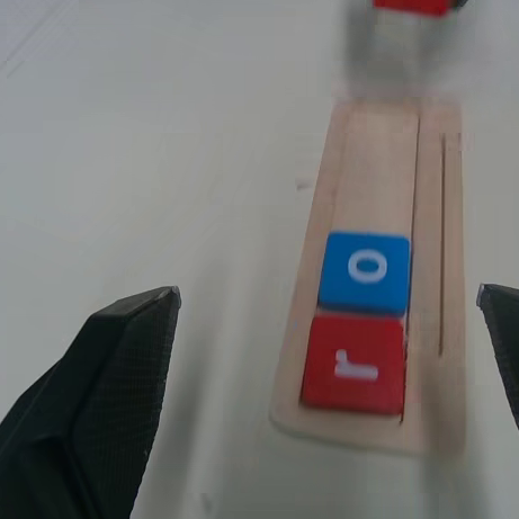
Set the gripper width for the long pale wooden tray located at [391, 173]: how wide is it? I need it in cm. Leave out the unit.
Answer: 6
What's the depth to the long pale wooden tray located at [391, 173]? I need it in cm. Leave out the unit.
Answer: 19
